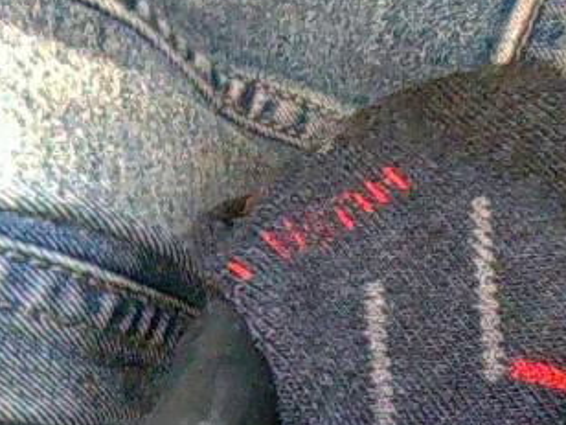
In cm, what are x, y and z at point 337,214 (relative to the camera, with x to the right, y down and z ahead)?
(0.7, 0.0, 9.0)

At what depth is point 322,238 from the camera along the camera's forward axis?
8.8cm

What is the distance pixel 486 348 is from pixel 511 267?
11 mm

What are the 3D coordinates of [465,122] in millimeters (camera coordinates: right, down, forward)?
(24, -12, 97)

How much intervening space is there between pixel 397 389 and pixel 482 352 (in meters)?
0.01

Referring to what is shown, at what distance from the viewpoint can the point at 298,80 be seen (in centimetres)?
13.5

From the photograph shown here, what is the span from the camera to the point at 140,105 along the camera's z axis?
0.364ft

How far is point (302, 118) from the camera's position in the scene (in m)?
0.14

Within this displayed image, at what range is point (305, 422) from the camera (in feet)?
0.25

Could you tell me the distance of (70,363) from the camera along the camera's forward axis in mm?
98

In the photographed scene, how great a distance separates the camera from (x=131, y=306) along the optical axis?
0.10 m

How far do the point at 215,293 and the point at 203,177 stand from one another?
34 mm

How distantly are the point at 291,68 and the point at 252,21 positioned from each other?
0.01 metres

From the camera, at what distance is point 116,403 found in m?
0.10

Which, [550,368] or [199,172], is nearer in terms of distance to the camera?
[550,368]

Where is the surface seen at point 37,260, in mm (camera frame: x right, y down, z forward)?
(-29, 6, 92)

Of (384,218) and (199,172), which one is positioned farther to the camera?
(199,172)

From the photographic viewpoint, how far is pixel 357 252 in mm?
86
